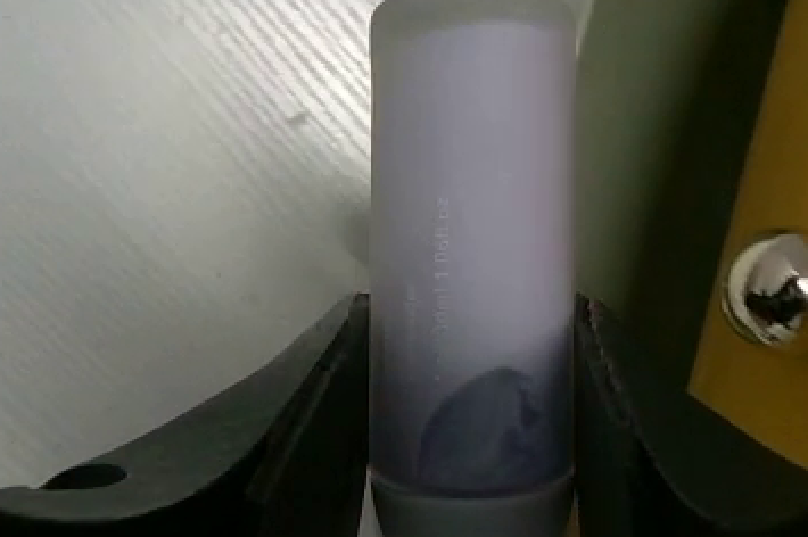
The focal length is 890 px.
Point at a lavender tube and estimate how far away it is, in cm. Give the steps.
Position in the image: (470, 58)
Edge pixels: (372, 240), (572, 240)
Size in pixels = 572 - 372 = 200 px
True size: about 2.9 cm
Distance = focal length * true size / size in pixels = 890 * 2.9 / 200 = 12.9 cm
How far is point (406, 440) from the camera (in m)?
0.123
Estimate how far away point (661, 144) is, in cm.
19.6
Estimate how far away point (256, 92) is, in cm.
26.3
